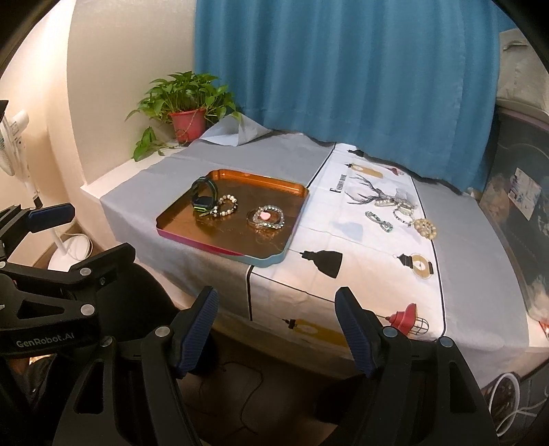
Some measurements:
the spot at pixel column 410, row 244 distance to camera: 36.5 centimetres
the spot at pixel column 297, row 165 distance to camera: 60.7 centimetres
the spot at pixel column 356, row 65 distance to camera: 55.0 centimetres
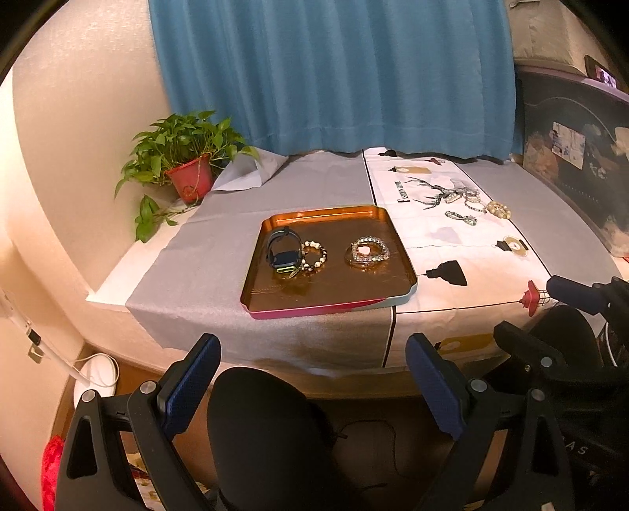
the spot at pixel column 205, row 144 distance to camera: 62.9 centimetres
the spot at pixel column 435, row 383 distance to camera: 7.6 centimetres
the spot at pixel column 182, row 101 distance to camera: 65.8 centimetres
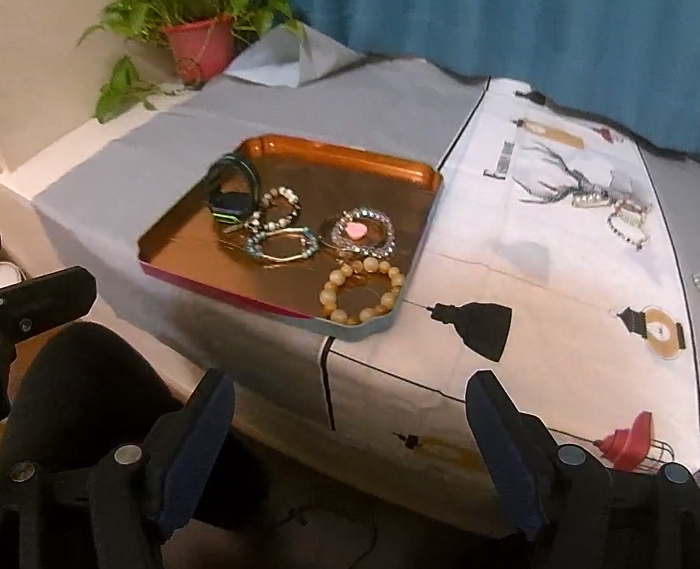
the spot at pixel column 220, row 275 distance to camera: 33.8 centimetres
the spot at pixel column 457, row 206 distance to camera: 40.7 centimetres
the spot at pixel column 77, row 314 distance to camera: 11.8 centimetres
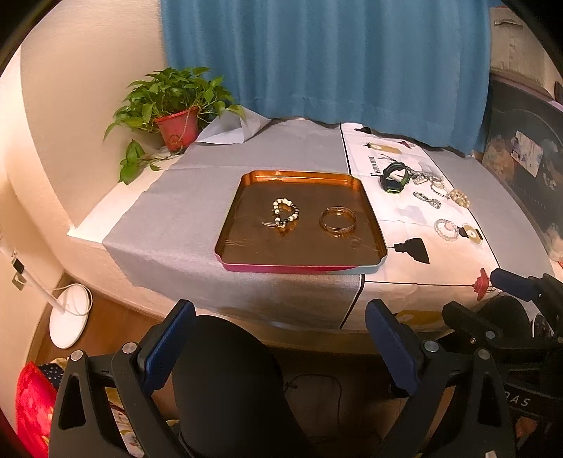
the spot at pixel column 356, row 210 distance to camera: 38.2 centimetres
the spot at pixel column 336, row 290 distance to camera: 29.2 centimetres
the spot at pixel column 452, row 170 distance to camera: 53.1 centimetres
